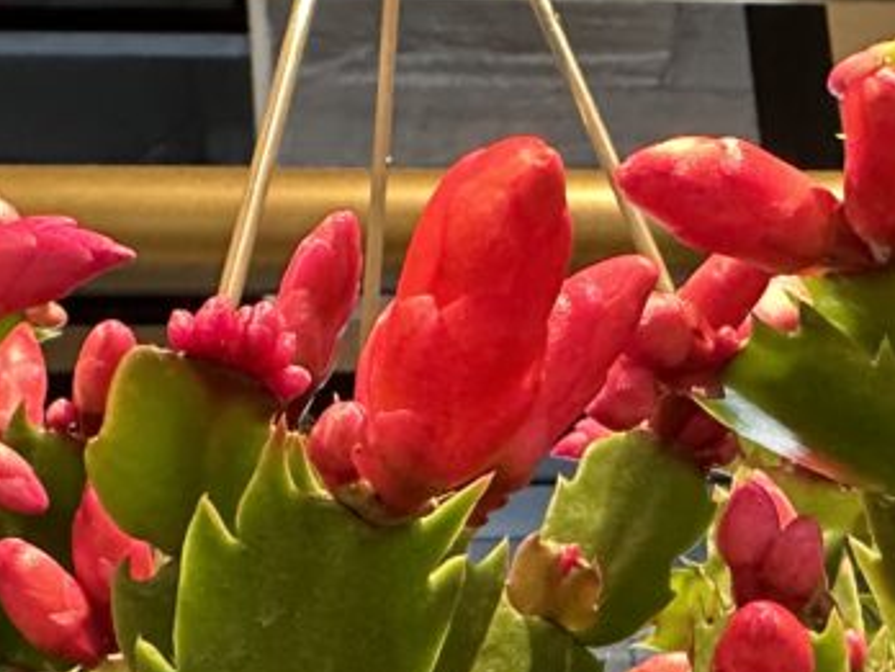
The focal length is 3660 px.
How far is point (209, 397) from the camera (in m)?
0.39
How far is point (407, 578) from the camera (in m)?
0.36
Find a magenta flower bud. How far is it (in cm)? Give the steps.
Location: (739, 202)
Edge pixels: (623, 163), (855, 245)
Apparent span = sqrt((855 - 623)**2 + (245 - 163)**2) = 246 px
Physical span ~ 2.7 cm
Depth = focal length * physical span / apparent span = 3660 * 2.7 / 246 = 40.2 cm
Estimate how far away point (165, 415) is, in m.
0.39
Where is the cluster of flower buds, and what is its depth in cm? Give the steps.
Location: (479, 341)
Edge pixels: (376, 511), (561, 163)
Apparent span = sqrt((561 - 376)**2 + (511 - 163)**2) = 394 px
Physical span ~ 3.8 cm
Depth = focal length * physical span / apparent span = 3660 * 3.8 / 394 = 35.3 cm
